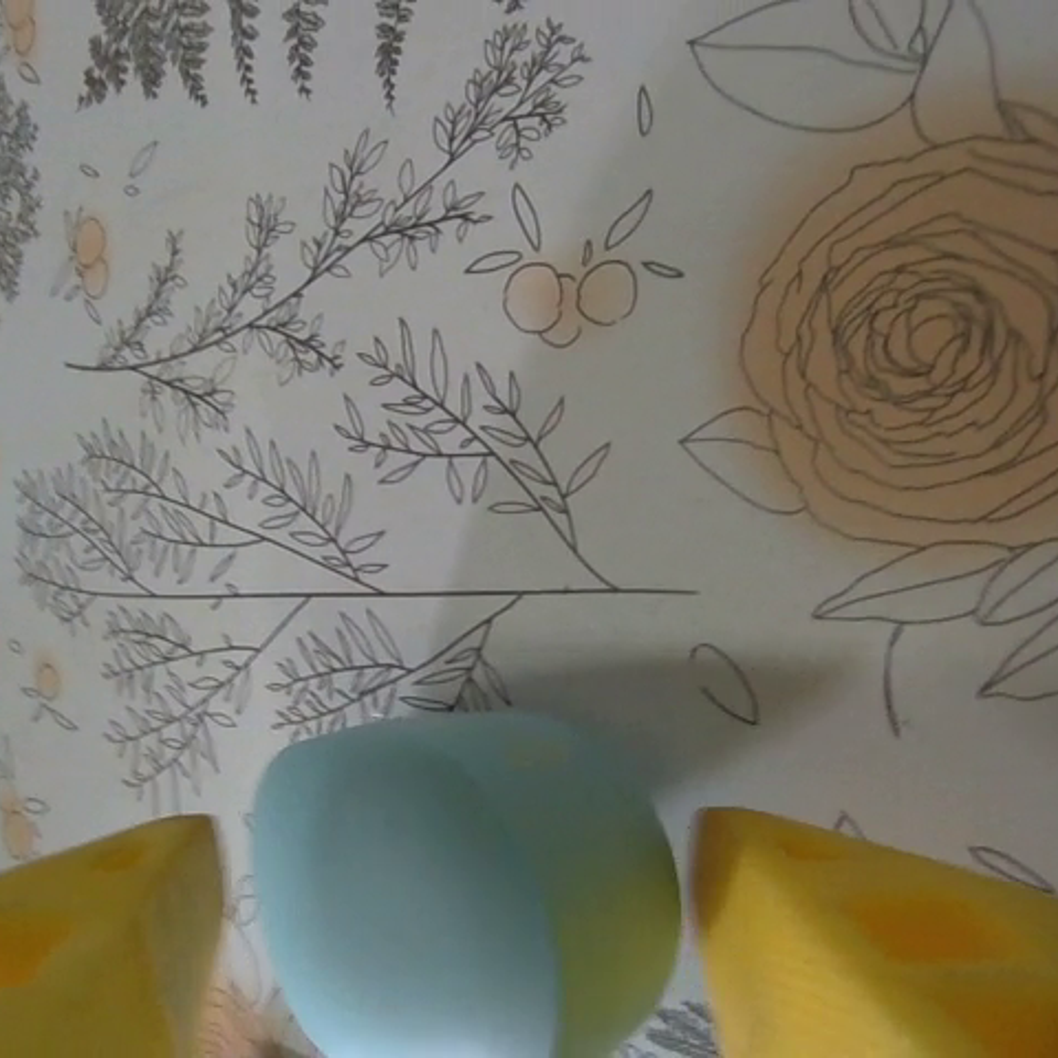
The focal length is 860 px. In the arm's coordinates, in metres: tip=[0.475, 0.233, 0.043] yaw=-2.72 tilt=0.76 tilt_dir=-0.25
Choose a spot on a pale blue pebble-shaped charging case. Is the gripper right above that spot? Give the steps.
Pale blue pebble-shaped charging case: pixel (474, 882)
Going straight down, the gripper lands at: (460, 856)
Offset right in the picture ≈ 0.005 m
Offset up in the picture ≈ -0.001 m
Picture right, in the arm's axes = (cos(yaw), sin(yaw)) = (cos(-2.72), sin(-2.72)) = (-0.912, -0.409)
Picture up, in the arm's axes = (-sin(yaw), cos(yaw)) = (0.409, -0.912)
Move = offset right × picture right + offset up × picture up = 0.005 × (-0.912, -0.409) + (-0.001) × (0.409, -0.912) = (-0.005, -0.001) m
Goal = tip + move = (0.475, 0.233) + (-0.005, -0.001) = (0.470, 0.232) m
Distance to move = √((-0.005)² + (-0.001)²) = 0.005 m
Lined up (within 0.02 m)? 0.005 < 0.02, so yes
